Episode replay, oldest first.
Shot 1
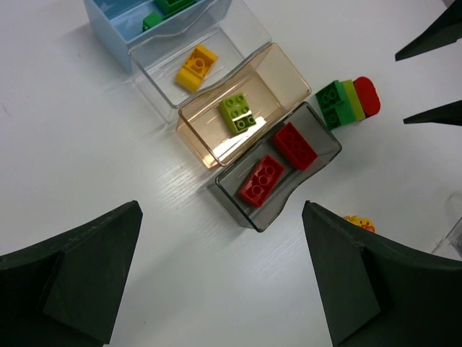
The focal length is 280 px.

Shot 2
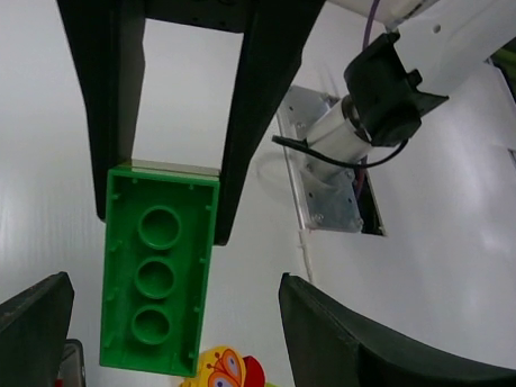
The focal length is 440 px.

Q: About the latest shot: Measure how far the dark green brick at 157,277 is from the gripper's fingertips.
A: approx. 14 millimetres
